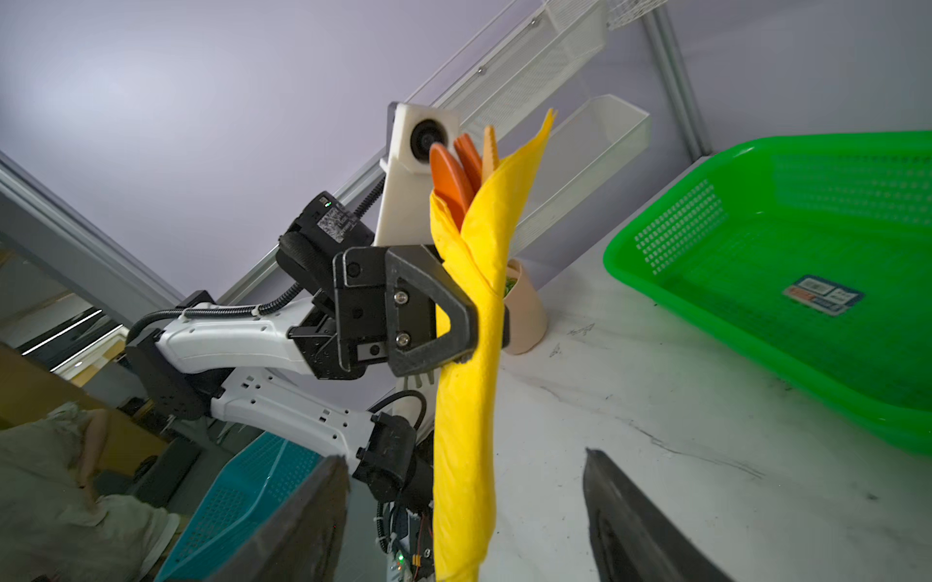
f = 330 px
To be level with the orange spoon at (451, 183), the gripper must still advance 3.2 inches.
